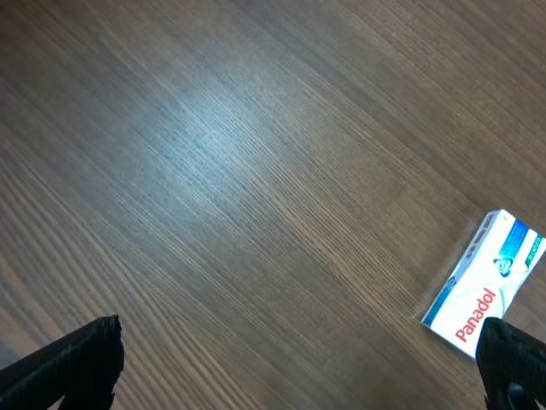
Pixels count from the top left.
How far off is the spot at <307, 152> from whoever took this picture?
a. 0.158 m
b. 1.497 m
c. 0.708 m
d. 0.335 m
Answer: d
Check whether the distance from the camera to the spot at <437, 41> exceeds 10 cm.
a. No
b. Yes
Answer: b
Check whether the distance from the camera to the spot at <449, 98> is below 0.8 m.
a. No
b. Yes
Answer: b
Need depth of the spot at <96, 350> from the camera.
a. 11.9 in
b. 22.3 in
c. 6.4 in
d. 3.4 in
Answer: d
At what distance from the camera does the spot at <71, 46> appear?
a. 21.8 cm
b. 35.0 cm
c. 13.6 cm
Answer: b
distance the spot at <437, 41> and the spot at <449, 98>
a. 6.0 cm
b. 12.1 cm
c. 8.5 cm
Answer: a
